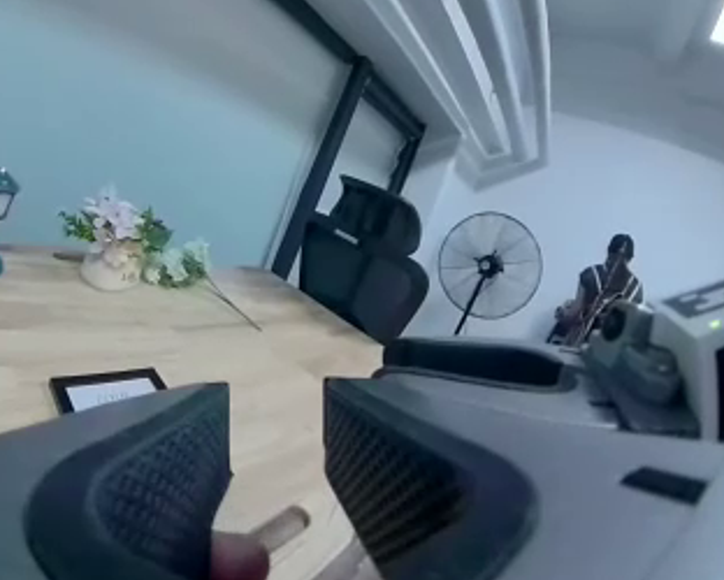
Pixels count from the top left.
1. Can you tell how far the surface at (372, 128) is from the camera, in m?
1.861m.
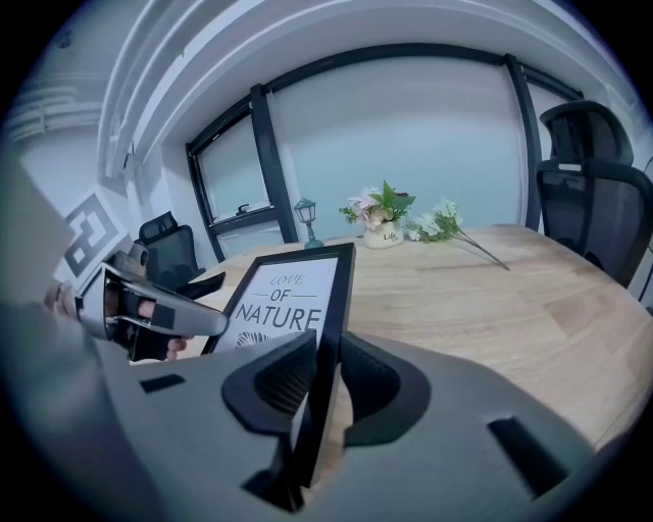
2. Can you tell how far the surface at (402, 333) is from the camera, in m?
0.178m.
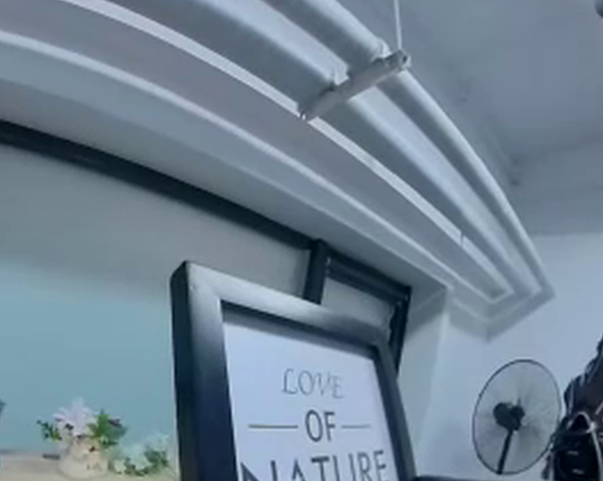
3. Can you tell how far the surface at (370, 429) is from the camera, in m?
0.153m.
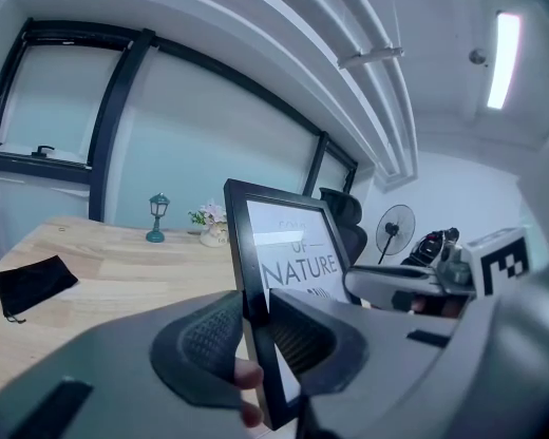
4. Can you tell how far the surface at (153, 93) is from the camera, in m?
0.601m.
